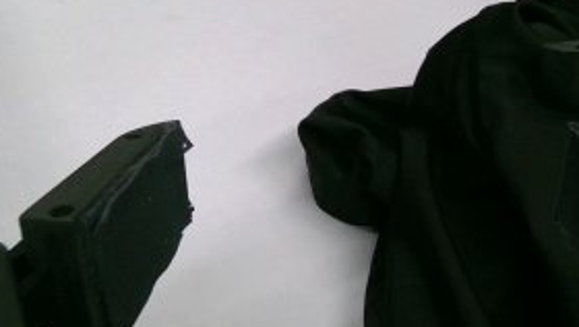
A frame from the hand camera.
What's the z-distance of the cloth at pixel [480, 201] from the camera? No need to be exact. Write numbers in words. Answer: Sixteen centimetres
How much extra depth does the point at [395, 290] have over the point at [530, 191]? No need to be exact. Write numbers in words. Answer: Three centimetres
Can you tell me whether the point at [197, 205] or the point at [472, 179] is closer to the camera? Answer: The point at [472, 179]
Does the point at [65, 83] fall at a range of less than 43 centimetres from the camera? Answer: Yes
